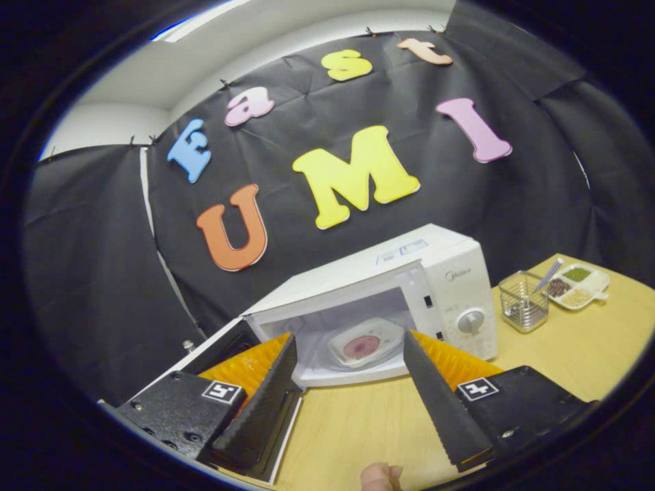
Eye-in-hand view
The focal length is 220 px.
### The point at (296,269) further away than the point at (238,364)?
yes

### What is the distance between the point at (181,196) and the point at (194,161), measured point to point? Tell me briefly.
Roughly 0.159 metres.

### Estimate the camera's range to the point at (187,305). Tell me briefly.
0.686 metres or so.

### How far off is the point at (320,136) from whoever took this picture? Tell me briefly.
The camera is 0.612 metres from the point at (320,136).

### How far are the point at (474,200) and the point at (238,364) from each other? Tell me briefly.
It comes to 0.713 metres.

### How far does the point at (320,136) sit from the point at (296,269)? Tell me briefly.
Straight line: 0.478 metres.

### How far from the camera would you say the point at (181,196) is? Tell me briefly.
It's 0.677 metres away.

